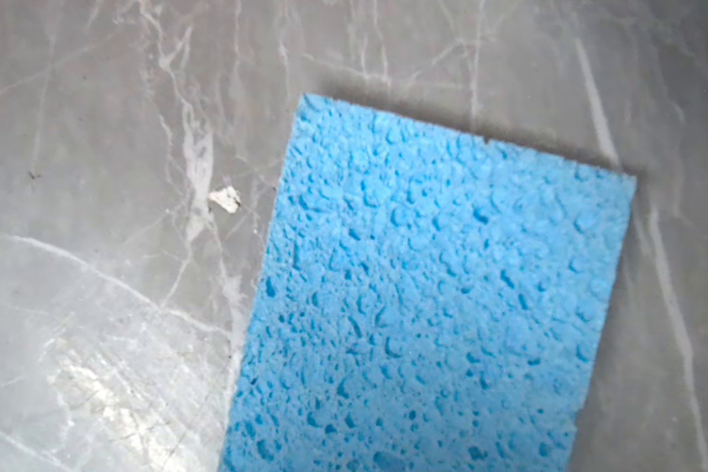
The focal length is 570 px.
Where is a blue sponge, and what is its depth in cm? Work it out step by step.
Pixel: (444, 240)
Edge pixels: (239, 379), (567, 459)
Apparent size = sqrt((567 - 239)**2 + (459 - 379)**2) = 338 px
Actual size ~ 7.3 cm
Distance from the camera = focal length * actual size / apparent size = 570 * 7.3 / 338 = 12.3 cm
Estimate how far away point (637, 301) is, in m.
0.132
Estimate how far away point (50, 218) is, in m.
0.147
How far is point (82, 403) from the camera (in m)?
0.147
